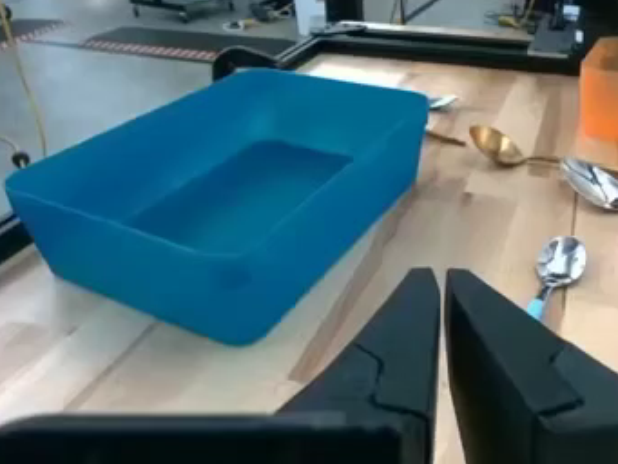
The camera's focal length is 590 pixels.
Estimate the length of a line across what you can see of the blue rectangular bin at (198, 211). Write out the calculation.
Physical size ≈ 25.9 cm
Edge pixels: (77, 282), (423, 128)
Apparent size = √((423 − 77)² + (282 − 128)²) = 379 px
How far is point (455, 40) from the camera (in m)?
0.79
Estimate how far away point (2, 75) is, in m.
3.32
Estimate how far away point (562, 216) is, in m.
0.44
